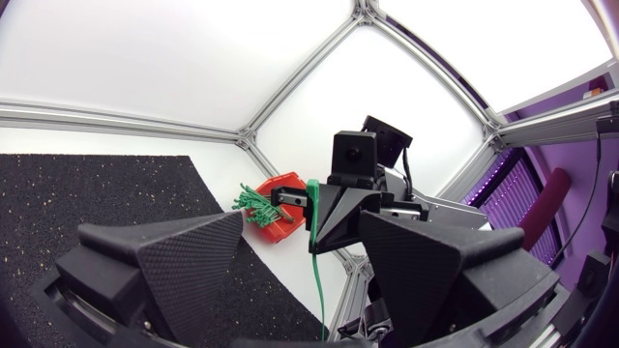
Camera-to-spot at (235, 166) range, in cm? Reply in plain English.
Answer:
Measured from the camera, the spot at (235, 166) is 73.3 centimetres away.
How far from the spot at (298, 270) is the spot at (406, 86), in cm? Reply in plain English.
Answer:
From the spot at (406, 86) to the spot at (298, 270) it is 71.6 centimetres.
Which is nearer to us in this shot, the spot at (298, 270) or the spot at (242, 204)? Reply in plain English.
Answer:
Weighing the spot at (298, 270) against the spot at (242, 204) for camera distance, the nearer is the spot at (242, 204).
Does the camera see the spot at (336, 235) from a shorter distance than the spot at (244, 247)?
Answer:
yep
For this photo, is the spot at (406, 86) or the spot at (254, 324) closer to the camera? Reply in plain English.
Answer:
For the spot at (406, 86) versus the spot at (254, 324), closer to the camera is the spot at (254, 324).
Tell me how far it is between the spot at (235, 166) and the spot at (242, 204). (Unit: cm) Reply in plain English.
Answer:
A string stretched from the spot at (235, 166) to the spot at (242, 204) would measure 32.0 centimetres.
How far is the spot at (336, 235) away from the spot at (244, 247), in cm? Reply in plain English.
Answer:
The segment joining the spot at (336, 235) and the spot at (244, 247) has a length of 36.9 centimetres.
